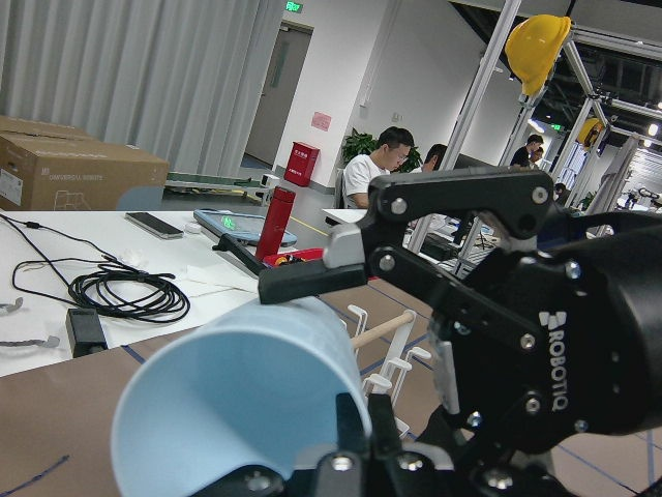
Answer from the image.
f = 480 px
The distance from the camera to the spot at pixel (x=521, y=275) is 6.7 inches.
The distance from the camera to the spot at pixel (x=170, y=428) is 6.6 inches.
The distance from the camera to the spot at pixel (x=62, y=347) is 29.9 inches.
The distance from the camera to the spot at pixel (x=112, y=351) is 26.4 inches.
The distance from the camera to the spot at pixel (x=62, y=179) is 104.0 inches.
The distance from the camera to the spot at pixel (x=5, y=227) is 42.2 inches.
